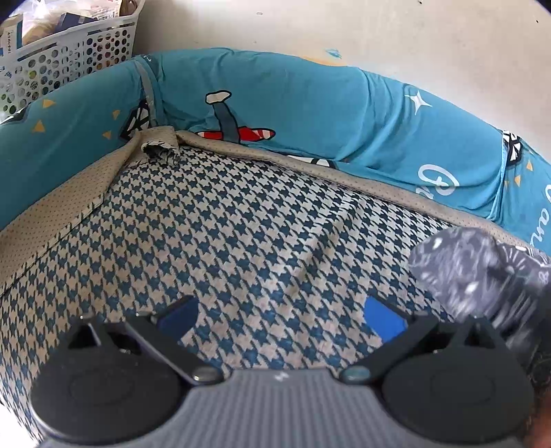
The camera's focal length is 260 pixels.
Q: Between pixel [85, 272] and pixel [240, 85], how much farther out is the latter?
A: 153 millimetres
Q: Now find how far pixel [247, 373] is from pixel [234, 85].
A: 435 millimetres
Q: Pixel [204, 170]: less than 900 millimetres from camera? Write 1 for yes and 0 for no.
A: 1
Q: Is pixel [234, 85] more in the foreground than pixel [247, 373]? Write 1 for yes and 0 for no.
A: 0
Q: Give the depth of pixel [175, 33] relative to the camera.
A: 394 millimetres
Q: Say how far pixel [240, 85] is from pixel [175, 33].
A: 253 millimetres
